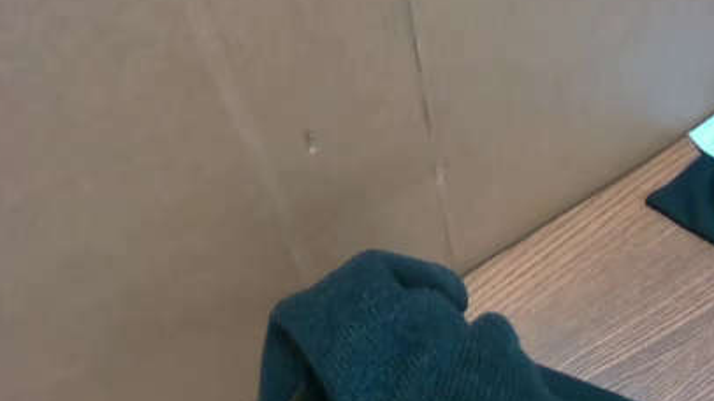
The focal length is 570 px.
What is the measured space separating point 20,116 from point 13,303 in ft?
0.414

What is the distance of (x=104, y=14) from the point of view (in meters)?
0.281

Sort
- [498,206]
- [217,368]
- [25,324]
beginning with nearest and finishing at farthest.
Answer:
[25,324], [217,368], [498,206]

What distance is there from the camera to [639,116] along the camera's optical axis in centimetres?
60.1

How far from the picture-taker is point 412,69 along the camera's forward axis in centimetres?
40.9

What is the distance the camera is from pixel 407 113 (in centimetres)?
42.9

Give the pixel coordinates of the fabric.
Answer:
[507, 389]

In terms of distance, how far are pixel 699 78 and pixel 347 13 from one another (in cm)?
46.8

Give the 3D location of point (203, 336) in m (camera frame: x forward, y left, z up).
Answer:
(0.452, 0.120, -0.106)

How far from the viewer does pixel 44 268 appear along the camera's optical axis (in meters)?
0.345

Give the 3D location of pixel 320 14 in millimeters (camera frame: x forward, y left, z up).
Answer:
(345, 22, 113)

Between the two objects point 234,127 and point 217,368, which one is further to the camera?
point 217,368

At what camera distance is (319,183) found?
1.385 feet

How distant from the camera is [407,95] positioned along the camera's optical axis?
42.0 cm

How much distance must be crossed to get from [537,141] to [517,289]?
0.148 meters

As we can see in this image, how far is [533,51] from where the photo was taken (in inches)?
18.26

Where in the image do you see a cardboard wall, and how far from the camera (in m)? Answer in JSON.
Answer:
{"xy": [155, 125], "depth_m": 0.329}

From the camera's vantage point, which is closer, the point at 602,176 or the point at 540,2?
the point at 540,2

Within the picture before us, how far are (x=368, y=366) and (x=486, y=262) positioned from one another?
533 millimetres
